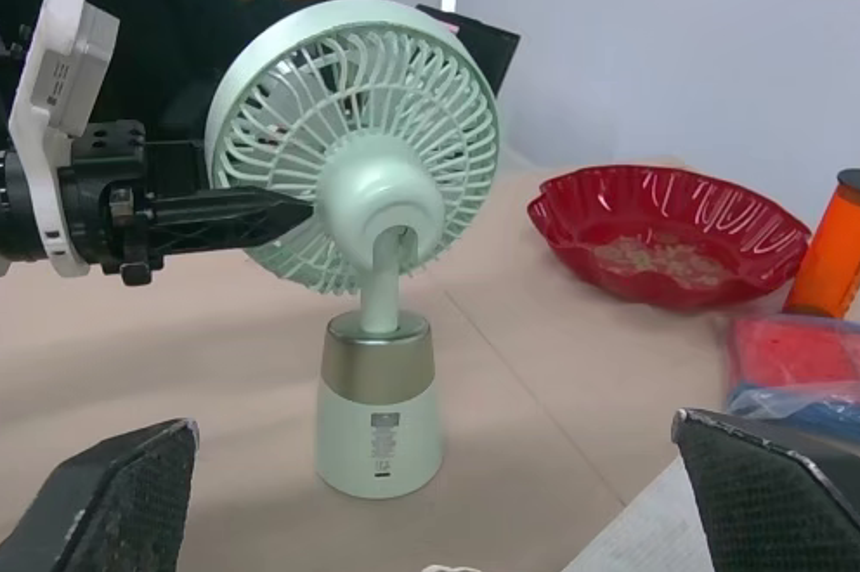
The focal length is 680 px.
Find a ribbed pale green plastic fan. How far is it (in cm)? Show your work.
Position in the image: (347, 70)
Edge pixels: (264, 188), (482, 76)
Span in pixels = √((482 − 264)² + (188 − 76)²) = 245 px
Physical span ≈ 11.3 cm
Depth = focal length × physical span / span in pixels = 680 × 11.3 / 245 = 31.4 cm
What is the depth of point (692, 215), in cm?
63.6
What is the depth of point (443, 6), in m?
1.358
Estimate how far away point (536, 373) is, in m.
0.480
